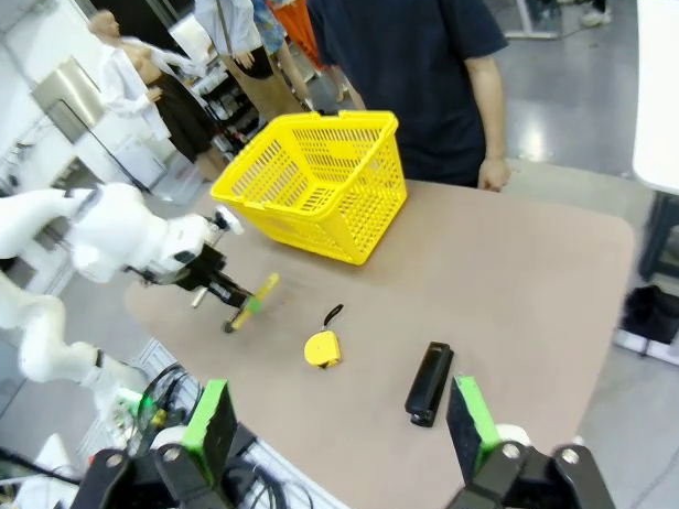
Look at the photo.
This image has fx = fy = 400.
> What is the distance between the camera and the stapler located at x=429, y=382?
approx. 0.510 m
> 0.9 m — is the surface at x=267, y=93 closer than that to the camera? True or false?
false
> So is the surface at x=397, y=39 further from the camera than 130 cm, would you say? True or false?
false
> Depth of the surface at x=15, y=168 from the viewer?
approx. 2.897 m
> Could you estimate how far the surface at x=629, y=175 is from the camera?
approx. 1.585 m
